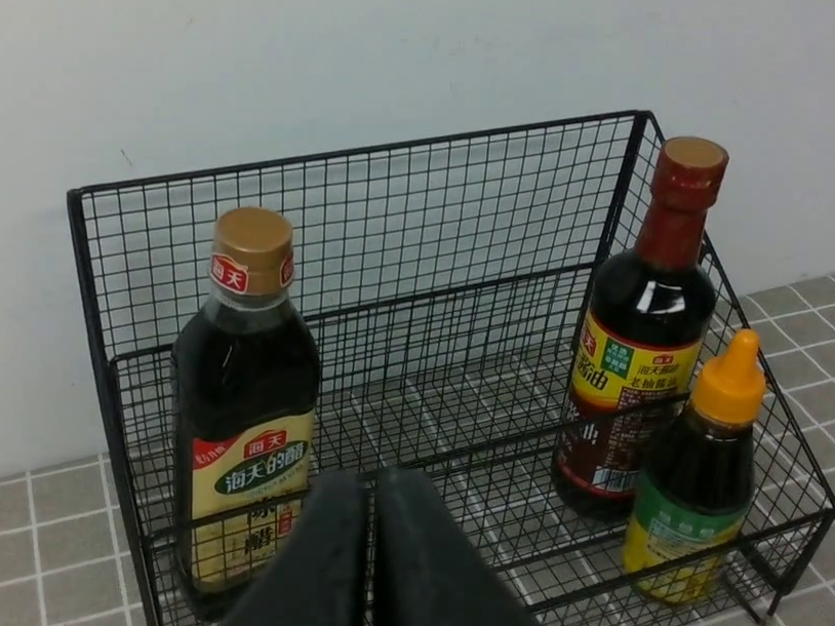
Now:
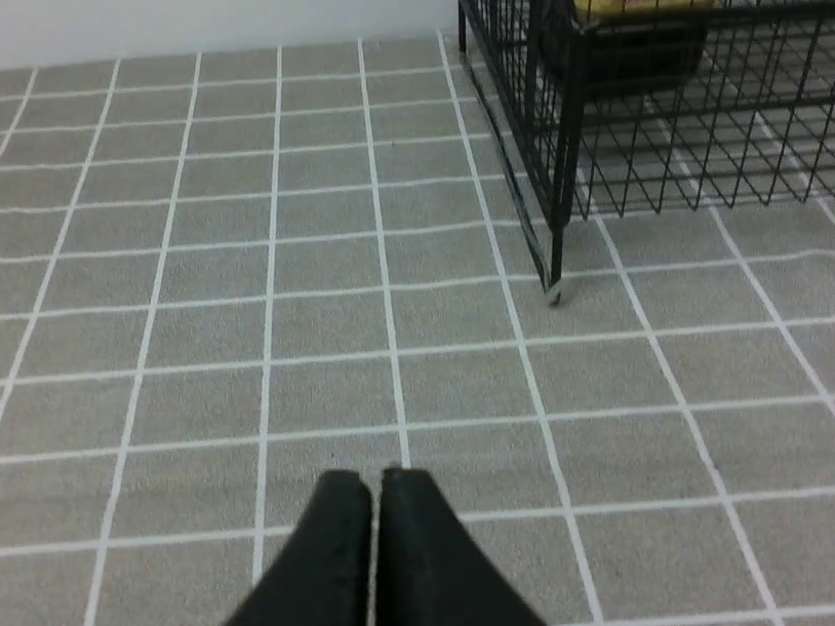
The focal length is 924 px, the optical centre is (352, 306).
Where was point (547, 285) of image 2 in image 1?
out of view
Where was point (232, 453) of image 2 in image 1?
out of view
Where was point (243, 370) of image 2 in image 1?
out of view
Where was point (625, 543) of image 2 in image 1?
out of view
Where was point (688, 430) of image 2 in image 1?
out of view
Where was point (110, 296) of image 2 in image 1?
out of view
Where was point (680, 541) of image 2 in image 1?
out of view
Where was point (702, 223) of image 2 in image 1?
out of view
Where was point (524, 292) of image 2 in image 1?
out of view
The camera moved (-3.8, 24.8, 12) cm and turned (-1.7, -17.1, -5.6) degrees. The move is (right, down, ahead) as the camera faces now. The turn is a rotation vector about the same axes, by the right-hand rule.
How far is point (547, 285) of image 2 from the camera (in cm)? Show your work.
In image 1: out of view, so can't triangulate
Depth ≈ 36.5 cm
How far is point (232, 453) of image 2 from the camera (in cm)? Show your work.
In image 1: out of view, so can't triangulate
Depth ≈ 30.9 cm
